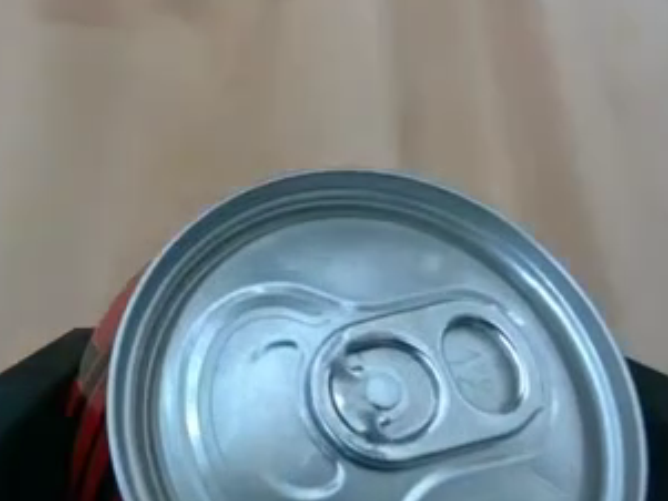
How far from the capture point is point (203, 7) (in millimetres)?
275

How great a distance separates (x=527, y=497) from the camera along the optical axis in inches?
3.15

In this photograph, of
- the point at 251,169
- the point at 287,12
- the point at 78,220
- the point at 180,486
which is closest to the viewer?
the point at 180,486

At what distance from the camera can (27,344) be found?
0.660 feet

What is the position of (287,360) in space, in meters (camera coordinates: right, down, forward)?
(-0.005, 0.012, 0.081)

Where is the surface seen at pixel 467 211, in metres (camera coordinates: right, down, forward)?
(0.016, -0.005, 0.093)

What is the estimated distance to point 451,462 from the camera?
79mm

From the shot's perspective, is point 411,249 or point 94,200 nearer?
point 411,249

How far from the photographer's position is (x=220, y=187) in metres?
0.239

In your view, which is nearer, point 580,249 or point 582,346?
point 582,346

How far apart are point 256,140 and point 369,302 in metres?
0.174

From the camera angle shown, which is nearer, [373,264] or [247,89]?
[373,264]

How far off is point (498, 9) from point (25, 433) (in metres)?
0.284

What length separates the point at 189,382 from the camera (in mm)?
77

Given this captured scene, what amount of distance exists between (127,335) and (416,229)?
0.038 m

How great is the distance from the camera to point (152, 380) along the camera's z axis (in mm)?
76

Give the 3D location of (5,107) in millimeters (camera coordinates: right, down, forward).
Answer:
(-113, -49, 235)

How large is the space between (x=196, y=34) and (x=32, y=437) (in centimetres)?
21.9

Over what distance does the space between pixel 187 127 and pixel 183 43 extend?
3.9 cm

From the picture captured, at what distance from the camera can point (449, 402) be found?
0.081m

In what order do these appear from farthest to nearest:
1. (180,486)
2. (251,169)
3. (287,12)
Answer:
(287,12)
(251,169)
(180,486)

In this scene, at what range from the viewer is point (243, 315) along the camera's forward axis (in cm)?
8.2

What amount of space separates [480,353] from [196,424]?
3.5 cm
